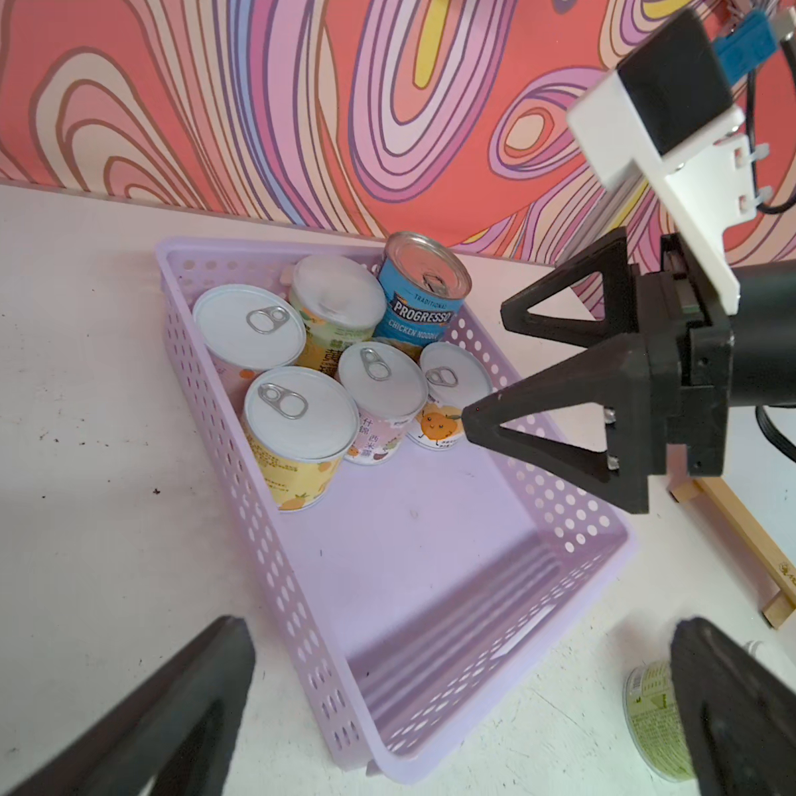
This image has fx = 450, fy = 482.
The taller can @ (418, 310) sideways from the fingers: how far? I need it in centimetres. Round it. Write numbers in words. Left by four centimetres.
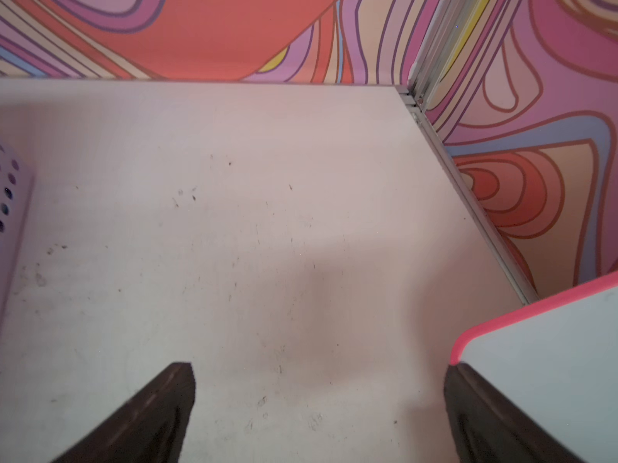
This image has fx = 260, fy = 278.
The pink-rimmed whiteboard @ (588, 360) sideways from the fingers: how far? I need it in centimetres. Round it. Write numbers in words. Right by twelve centimetres.
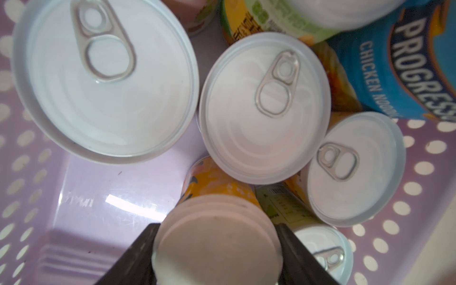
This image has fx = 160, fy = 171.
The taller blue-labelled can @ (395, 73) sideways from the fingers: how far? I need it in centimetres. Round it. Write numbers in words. Right by eight centimetres.
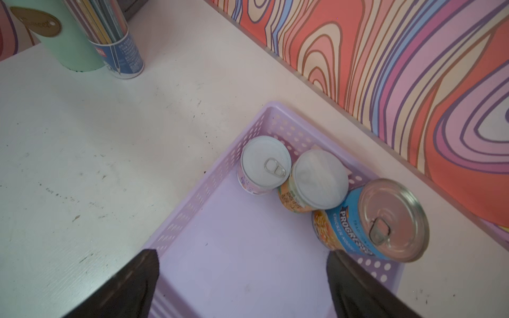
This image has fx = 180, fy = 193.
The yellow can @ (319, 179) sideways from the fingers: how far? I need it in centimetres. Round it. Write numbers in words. Right by nine centimetres.
